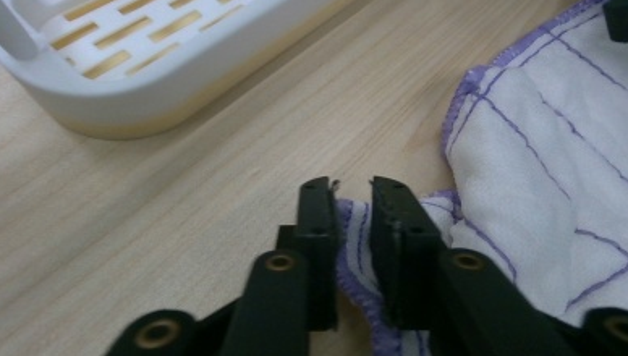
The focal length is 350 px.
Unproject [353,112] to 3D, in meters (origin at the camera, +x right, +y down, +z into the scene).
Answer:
(0.016, -0.026, 0.140)

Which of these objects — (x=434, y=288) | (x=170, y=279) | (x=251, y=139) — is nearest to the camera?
(x=434, y=288)

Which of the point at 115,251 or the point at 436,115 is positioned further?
the point at 436,115

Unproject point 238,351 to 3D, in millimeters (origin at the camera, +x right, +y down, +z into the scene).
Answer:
(-11, 25, 49)

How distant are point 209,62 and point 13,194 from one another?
75 mm

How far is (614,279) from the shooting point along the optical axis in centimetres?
9.3

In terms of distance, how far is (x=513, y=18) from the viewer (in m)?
0.17

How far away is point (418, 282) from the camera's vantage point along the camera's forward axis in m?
0.07

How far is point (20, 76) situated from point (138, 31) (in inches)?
1.66

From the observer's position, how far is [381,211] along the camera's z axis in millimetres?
84

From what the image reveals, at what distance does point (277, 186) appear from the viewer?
0.12 metres

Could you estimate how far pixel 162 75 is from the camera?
109 mm

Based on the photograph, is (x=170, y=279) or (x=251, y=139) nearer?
(x=170, y=279)

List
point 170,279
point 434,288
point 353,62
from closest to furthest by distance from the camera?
point 434,288
point 170,279
point 353,62

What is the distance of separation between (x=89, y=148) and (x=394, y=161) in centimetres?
10.8

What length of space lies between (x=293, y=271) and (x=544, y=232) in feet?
0.21

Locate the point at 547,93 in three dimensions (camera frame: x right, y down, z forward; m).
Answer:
(0.098, -0.035, 0.143)

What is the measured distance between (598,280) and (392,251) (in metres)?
0.06

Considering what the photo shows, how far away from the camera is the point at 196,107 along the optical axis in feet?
0.42

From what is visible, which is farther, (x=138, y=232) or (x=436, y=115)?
(x=436, y=115)

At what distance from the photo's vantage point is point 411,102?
5.72 inches

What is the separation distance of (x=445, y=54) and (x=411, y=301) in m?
0.12

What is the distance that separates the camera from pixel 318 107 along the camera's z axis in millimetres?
139
